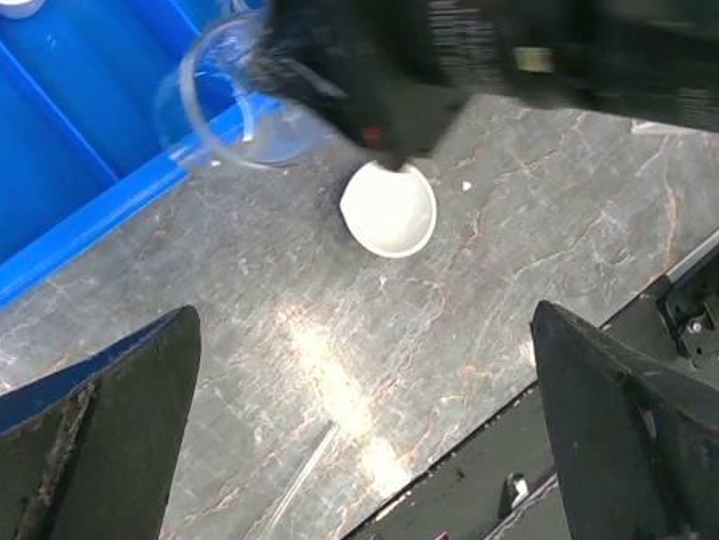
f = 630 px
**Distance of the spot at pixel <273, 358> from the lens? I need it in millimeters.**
The camera is 393 mm from the spot at pixel <273, 358>.

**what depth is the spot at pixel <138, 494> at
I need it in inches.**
Roughly 4.4 in.

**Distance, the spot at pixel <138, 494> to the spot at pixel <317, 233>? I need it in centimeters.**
I'd say 30.7 cm.

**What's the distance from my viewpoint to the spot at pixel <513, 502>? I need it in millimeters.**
445 mm from the camera.

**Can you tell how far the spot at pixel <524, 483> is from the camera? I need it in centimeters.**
Roughly 45.1 cm.

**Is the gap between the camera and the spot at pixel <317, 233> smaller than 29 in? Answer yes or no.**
yes

